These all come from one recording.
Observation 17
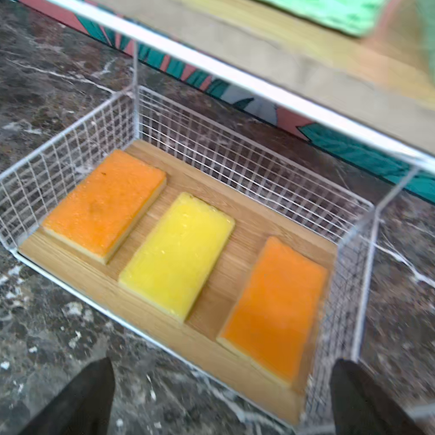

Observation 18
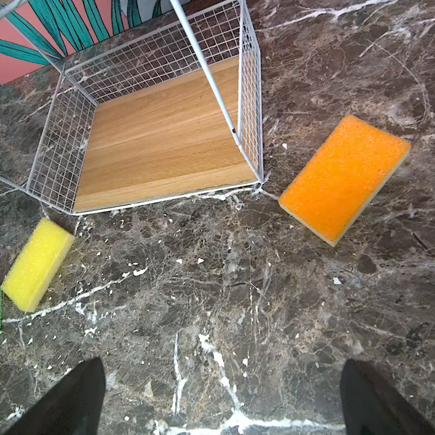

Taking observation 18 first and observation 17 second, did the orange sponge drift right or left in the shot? left
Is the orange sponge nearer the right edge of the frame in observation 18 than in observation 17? yes
